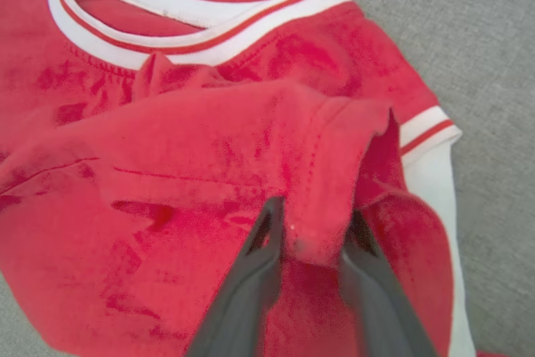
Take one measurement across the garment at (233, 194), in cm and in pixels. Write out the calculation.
Real size ≈ 19.6 cm
Edges: (80, 355), (385, 36)
Apparent size = √((385 − 80)² + (355 − 36)²) = 441 px
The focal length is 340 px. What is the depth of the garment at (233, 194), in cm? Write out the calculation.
Depth = focal length × real size ÷ apparent size = 340 × 19.6 ÷ 441 = 15.1 cm
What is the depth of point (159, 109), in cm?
12.5
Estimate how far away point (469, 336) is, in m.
0.127
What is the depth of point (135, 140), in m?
0.129
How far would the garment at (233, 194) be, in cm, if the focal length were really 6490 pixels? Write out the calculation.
Depth = focal length × real size ÷ apparent size = 6490 × 19.6 ÷ 441 = 288.4 cm
